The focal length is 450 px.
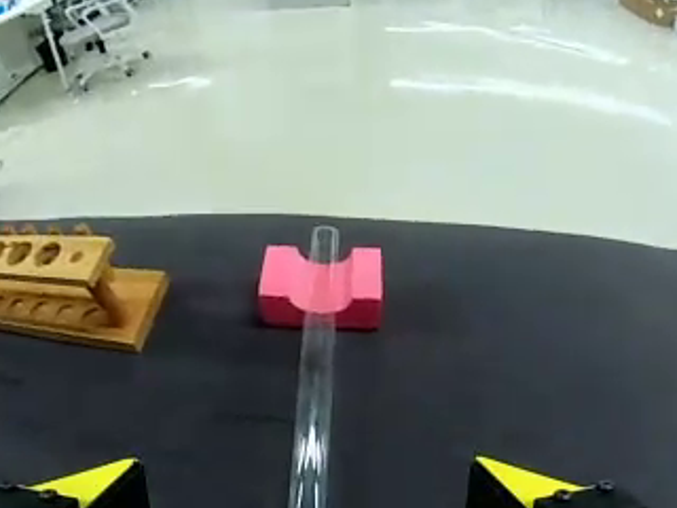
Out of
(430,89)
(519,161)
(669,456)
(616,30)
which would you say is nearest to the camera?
(669,456)

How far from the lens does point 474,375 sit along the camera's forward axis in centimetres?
27.6

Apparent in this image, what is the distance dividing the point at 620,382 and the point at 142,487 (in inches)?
12.14

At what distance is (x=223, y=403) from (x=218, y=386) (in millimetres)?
13

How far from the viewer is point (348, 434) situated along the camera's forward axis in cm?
25.1

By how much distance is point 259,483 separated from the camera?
231mm

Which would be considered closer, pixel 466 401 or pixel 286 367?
pixel 466 401

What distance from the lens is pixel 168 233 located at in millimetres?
377

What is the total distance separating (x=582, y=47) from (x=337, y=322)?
3.664 metres

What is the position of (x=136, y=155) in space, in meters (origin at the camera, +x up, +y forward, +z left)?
(0.479, 1.902, 0.927)

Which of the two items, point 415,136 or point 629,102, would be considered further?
point 629,102

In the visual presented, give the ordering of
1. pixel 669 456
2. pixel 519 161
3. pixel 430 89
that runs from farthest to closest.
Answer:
pixel 430 89 → pixel 519 161 → pixel 669 456

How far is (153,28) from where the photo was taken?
3.329 metres

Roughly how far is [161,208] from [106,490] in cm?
168.2

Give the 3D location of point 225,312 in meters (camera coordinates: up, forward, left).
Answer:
(-0.041, 0.316, 0.082)

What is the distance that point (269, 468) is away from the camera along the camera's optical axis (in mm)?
237

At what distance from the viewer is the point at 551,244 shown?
358 millimetres

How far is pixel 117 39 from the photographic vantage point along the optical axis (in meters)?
2.961

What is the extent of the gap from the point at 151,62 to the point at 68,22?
79.0 cm

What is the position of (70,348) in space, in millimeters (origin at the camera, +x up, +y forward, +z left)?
(-68, 296, 207)

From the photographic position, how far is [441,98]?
85.34 inches

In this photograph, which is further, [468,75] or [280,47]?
[280,47]

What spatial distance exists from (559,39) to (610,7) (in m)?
2.206
